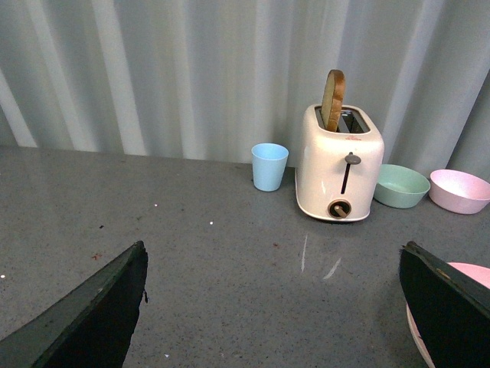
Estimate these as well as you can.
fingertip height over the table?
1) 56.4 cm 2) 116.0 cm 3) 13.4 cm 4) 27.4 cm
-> 4
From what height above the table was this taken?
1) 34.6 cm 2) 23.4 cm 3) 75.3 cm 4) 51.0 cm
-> 1
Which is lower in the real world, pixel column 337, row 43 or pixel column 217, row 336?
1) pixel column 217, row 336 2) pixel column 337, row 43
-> 1
